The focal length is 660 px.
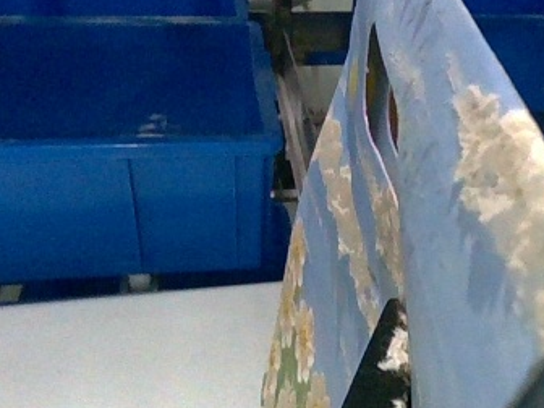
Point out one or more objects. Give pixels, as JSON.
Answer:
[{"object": "flower gift bag", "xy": [467, 209]}]

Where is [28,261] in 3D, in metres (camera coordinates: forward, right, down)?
(0.671, -0.236, 0.055)

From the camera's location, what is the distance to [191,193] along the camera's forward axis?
63.7 centimetres

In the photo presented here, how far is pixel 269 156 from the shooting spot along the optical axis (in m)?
0.629

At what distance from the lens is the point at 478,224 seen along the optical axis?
0.070 metres

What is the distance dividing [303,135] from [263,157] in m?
0.293

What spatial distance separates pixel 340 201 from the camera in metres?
0.146

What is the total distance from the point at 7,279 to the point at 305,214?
1.852 ft

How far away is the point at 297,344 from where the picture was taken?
18.1 centimetres

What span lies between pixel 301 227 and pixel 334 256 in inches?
2.04

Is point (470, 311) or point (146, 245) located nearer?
point (470, 311)

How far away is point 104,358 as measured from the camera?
590mm

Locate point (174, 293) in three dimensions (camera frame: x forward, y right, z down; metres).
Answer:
(0.632, -0.090, 0.084)

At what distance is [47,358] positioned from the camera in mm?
590

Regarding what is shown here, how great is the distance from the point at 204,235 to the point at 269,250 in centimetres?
7.2

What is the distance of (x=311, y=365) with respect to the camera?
0.160 m
